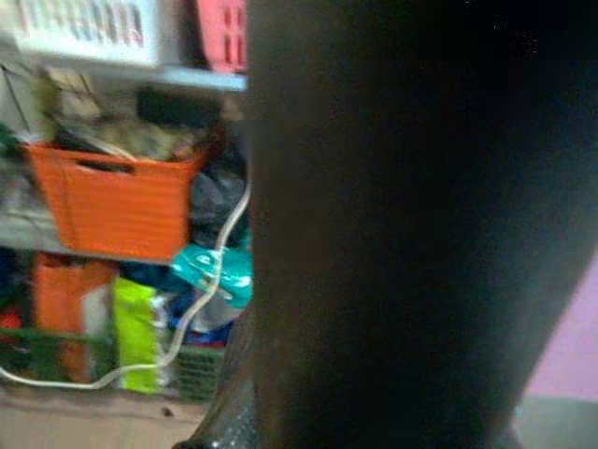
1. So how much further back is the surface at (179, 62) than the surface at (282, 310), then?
by 57.2 centimetres
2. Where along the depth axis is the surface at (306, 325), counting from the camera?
It's about 6.1 centimetres away.
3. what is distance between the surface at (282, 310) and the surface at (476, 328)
Looks like 3.0 centimetres.
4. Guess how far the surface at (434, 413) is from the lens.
The surface at (434, 413) sits about 6.2 centimetres away.
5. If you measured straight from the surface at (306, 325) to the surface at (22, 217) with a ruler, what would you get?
Just about 101.0 centimetres.
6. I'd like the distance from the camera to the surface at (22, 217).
I'd say 85.1 centimetres.
